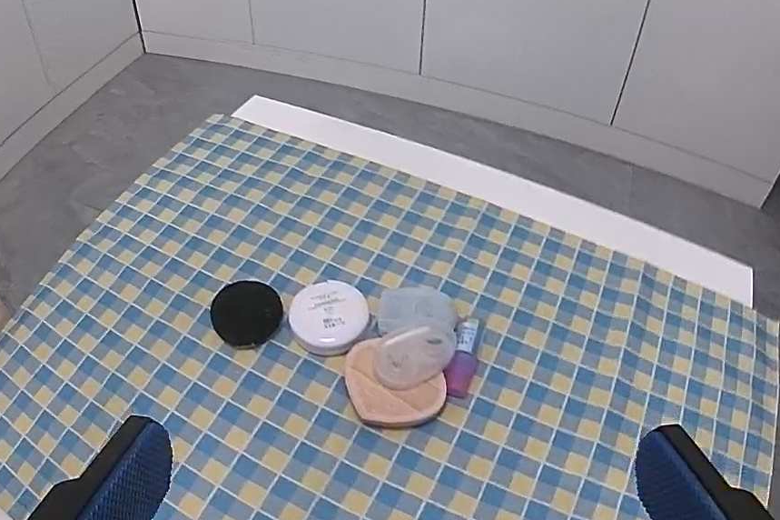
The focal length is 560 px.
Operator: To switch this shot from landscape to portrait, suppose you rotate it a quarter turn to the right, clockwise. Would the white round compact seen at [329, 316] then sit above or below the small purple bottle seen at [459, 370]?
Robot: above
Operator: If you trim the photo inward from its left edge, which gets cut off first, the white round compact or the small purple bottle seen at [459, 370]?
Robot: the white round compact
